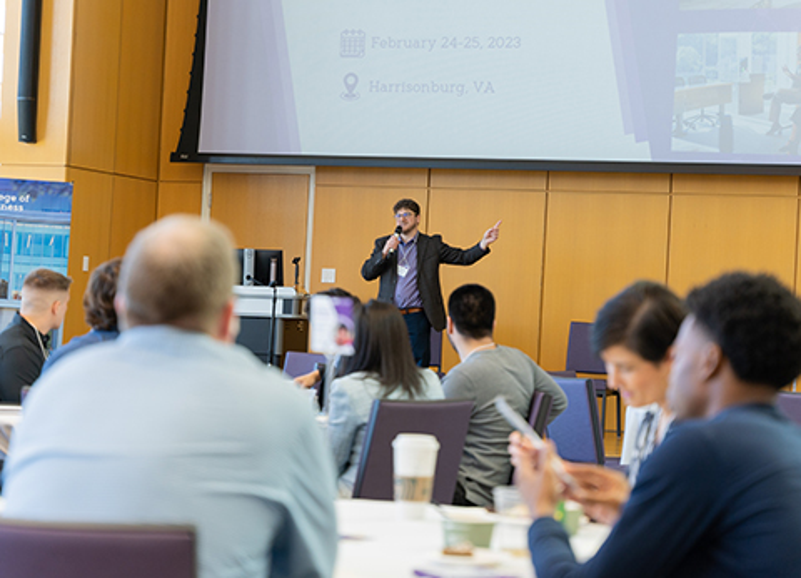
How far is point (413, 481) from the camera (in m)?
3.666
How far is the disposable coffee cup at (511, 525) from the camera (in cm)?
326.5
